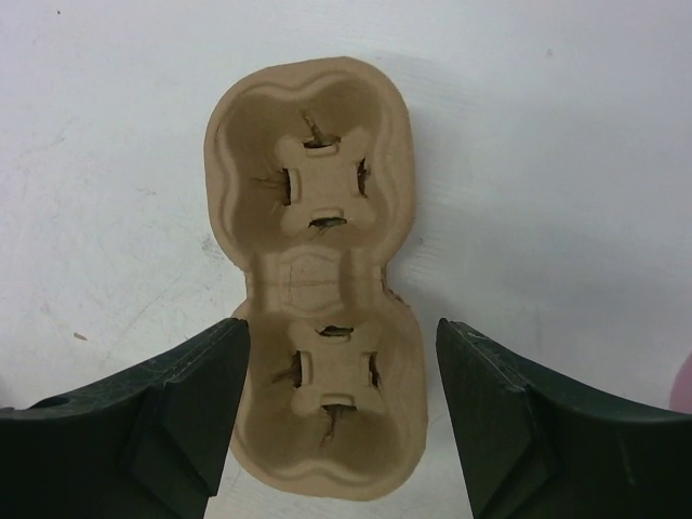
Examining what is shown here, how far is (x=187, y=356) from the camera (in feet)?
0.35

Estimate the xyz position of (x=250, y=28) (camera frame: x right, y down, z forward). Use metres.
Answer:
(-0.062, -0.153, 0.282)

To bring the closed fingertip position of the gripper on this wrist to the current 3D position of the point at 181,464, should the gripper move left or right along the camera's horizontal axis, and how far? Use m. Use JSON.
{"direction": "left", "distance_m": 0.032}

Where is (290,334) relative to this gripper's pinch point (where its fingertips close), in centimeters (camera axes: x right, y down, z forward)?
(-2.7, 2.5, 9.2)

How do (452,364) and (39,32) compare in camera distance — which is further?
(39,32)

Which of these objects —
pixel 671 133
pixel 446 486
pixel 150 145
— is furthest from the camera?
pixel 150 145

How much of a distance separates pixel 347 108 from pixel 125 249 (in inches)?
7.71

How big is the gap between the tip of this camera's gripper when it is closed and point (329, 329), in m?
0.10

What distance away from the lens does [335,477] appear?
21.3 centimetres

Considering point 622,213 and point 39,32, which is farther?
point 39,32

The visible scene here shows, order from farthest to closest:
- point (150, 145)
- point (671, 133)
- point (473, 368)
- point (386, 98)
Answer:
point (150, 145) > point (671, 133) > point (386, 98) > point (473, 368)

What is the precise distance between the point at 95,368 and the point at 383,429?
0.730 ft

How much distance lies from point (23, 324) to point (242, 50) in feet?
0.88

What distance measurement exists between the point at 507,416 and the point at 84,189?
32.9 cm

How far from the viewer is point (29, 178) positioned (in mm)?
321

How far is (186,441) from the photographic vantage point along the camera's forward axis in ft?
0.32

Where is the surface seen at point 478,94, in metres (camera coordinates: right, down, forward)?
(0.081, -0.098, 0.253)

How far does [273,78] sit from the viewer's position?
8.20 inches

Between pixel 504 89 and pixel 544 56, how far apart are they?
2.8 centimetres

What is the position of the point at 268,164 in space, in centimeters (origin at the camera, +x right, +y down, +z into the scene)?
(-4.1, -5.1, 23.4)

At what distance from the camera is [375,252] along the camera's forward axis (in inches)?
8.24

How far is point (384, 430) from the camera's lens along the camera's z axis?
0.23 metres

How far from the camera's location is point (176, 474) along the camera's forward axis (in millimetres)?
88

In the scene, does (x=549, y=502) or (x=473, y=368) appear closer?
(x=549, y=502)

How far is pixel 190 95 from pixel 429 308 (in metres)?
0.22

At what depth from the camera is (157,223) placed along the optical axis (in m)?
0.30

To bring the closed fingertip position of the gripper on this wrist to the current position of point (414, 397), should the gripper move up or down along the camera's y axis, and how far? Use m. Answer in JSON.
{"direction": "down", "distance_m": 0.048}
